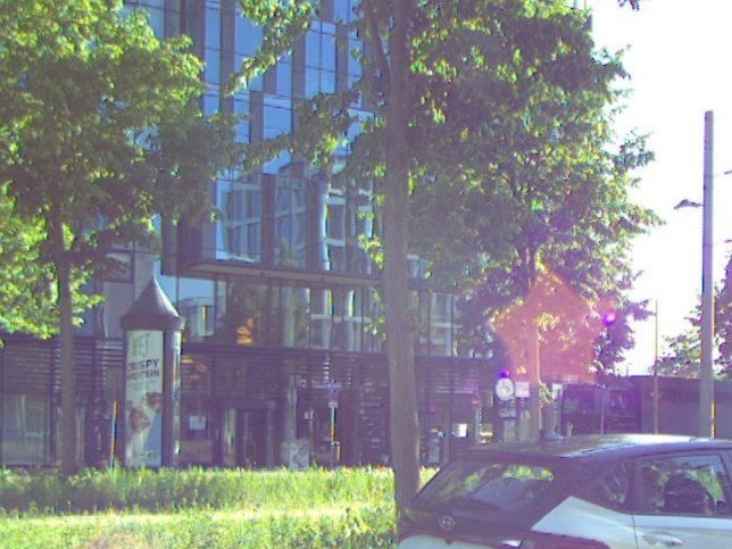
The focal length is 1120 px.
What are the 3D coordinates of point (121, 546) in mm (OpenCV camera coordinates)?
(-1983, 2101, 8898)

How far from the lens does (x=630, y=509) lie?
5.76 m

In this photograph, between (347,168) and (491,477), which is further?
(347,168)

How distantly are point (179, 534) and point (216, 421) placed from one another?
38.5 m

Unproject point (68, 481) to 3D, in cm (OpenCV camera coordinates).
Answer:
(-495, 330, 1846)

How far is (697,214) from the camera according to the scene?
27.1m

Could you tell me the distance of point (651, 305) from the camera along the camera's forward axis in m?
42.9

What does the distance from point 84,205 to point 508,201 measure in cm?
875

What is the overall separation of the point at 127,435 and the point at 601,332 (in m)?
17.8

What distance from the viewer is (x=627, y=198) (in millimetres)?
23300

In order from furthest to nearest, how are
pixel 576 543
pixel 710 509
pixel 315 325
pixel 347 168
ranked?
pixel 315 325 > pixel 347 168 > pixel 710 509 > pixel 576 543

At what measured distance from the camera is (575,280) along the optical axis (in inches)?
908

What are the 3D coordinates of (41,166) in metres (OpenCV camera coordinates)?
(-5.26, -1.65, 18.63)

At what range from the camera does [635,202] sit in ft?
76.3

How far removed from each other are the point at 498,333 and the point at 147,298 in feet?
40.5

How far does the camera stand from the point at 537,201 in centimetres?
2298

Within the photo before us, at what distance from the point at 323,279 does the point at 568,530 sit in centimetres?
4764

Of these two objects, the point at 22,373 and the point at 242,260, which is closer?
the point at 22,373

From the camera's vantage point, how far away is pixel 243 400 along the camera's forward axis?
48618mm

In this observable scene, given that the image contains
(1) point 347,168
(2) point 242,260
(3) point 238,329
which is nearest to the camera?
(1) point 347,168

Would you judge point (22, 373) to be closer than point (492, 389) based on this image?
Yes

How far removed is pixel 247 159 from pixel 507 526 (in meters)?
4.55

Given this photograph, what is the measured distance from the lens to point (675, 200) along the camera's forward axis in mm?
27808
